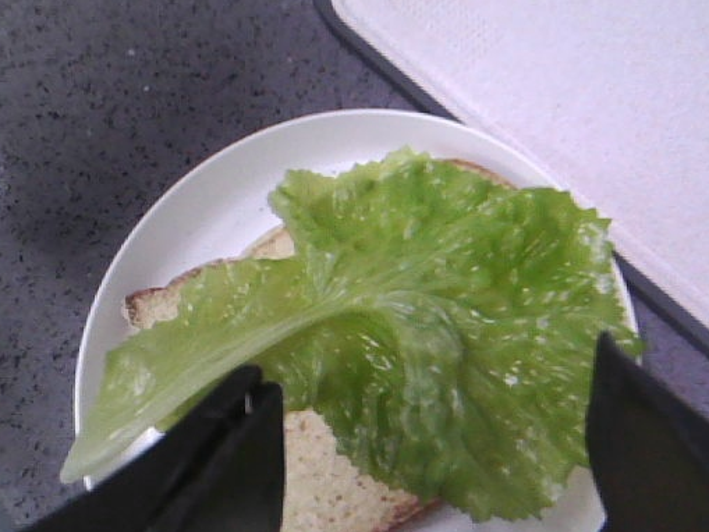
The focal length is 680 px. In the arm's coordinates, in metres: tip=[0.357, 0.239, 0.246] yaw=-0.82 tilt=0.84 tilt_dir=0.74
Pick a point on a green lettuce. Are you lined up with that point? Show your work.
Green lettuce: at (440, 305)
Spot straight below the gripper: (434, 476)
Error right in the picture ~ 0.003 m
Error up in the picture ~ 0.049 m
Picture right, in the arm's axes = (cos(yaw), sin(yaw)) = (cos(-0.82), sin(-0.82)) = (0.682, -0.731)
Picture up, in the arm's axes = (-sin(yaw), cos(yaw)) = (0.731, 0.682)
Move = error right * picture right + error up * picture up = 0.003 * (0.682, -0.731) + 0.049 * (0.731, 0.682) = (0.038, 0.031) m
New position = tip + move = (0.357, 0.239) + (0.038, 0.031) = (0.395, 0.270) m
Length of the move = sqrt(0.038**2 + 0.031**2) = 0.049 m
Lined up (within 0.02 m)? 0.049 >= 0.02, so no
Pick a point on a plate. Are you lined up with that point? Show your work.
Plate: at (215, 212)
Spot straight below the gripper: (434, 476)
Error right in the picture ~ -0.079 m
Error up in the picture ~ 0.098 m
Picture right, in the arm's axes = (cos(yaw), sin(yaw)) = (cos(-0.82), sin(-0.82)) = (0.682, -0.731)
Picture up, in the arm's axes = (-sin(yaw), cos(yaw)) = (0.731, 0.682)
Move = error right * picture right + error up * picture up = -0.079 * (0.682, -0.731) + 0.098 * (0.731, 0.682) = (0.018, 0.125) m
New position = tip + move = (0.357, 0.239) + (0.018, 0.125) = (0.375, 0.364) m
Length of the move = sqrt(0.018**2 + 0.125**2) = 0.126 m
Lined up (within 0.02 m)? 0.126 >= 0.02, so no
